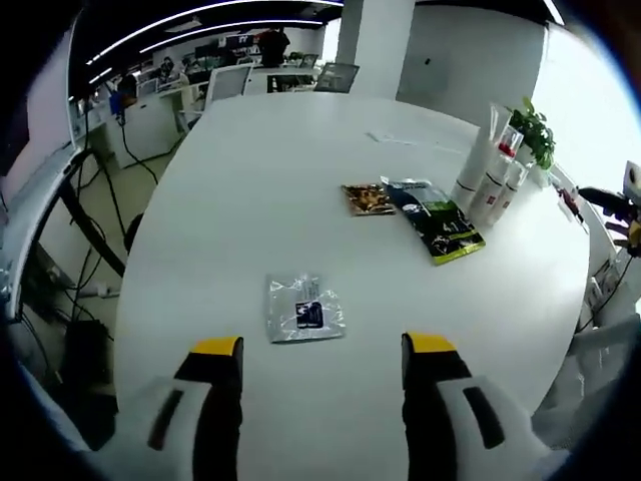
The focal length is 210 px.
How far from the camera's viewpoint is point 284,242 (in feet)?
0.727

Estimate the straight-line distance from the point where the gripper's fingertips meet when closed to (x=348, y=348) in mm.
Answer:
53

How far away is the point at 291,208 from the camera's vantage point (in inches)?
10.08

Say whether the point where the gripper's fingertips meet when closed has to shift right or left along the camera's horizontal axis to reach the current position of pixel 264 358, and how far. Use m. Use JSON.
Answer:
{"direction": "left", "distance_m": 0.044}

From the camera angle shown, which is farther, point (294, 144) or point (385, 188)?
point (294, 144)

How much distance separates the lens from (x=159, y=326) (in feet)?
0.464

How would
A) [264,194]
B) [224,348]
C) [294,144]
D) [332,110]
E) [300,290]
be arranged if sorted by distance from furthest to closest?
[332,110]
[294,144]
[264,194]
[300,290]
[224,348]

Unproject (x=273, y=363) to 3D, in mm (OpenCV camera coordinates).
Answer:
(-39, 96, 142)

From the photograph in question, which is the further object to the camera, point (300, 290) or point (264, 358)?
point (300, 290)

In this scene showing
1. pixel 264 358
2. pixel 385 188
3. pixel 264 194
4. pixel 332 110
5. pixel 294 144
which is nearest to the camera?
pixel 264 358

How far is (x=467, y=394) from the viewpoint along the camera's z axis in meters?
0.046

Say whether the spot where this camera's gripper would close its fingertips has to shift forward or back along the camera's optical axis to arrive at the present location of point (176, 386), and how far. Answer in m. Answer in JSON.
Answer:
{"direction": "back", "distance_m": 0.074}

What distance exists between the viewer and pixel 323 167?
0.326 m

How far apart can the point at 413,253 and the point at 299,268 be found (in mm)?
128

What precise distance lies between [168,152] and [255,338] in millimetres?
2738

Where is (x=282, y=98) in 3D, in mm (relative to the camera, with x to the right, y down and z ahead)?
(-157, -541, 666)

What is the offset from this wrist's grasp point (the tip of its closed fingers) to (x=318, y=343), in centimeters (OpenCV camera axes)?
(-0.2, 3.2, 3.2)

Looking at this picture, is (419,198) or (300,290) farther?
(419,198)

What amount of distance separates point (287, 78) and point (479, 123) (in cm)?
268.1

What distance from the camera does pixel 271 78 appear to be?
1724 millimetres

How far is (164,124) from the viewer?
152.4 centimetres

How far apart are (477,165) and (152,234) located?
0.474 meters

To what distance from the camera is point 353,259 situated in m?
0.215

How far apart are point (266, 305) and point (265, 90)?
2.286m

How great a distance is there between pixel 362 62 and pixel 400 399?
2999 mm

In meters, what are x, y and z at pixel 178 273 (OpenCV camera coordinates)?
(-0.152, 0.034, 0.181)

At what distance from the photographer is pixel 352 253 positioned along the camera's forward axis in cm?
21.9
